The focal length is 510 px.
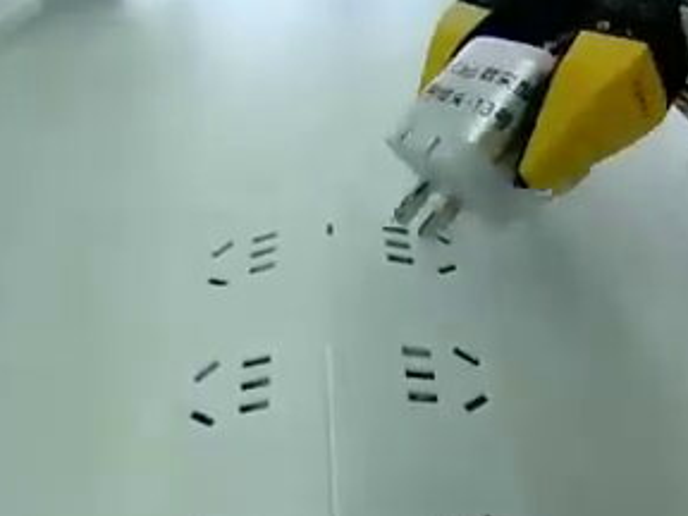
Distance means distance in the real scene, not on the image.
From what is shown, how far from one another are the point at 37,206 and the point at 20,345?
0.097 meters

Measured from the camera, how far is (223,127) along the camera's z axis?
0.269 m

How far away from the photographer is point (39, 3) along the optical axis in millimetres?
712

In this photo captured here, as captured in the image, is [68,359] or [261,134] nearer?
[68,359]

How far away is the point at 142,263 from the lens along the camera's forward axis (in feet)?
0.638

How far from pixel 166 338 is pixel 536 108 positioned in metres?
0.138

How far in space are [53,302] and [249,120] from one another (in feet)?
0.474

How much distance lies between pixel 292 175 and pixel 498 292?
10.7 cm

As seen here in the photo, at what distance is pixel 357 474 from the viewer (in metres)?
0.098

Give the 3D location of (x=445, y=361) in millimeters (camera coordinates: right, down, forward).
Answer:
(27, 27, 128)

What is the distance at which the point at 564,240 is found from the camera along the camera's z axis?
0.660 ft

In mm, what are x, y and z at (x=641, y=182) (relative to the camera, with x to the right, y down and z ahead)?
(157, -49, 238)

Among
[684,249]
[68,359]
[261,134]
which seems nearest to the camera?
[68,359]

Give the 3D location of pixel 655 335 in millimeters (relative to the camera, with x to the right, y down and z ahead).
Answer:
(119, 23, 166)

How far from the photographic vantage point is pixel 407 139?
0.460 ft

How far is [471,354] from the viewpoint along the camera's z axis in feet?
0.431

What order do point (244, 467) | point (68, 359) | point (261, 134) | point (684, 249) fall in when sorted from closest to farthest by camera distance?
point (244, 467)
point (68, 359)
point (684, 249)
point (261, 134)

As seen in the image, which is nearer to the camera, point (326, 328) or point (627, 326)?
point (326, 328)

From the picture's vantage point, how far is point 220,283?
15.2 cm

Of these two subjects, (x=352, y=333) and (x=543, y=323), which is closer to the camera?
(x=352, y=333)

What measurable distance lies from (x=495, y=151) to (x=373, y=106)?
166 mm

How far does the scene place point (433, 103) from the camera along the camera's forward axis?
0.140 metres

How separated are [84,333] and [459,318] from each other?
0.134 m
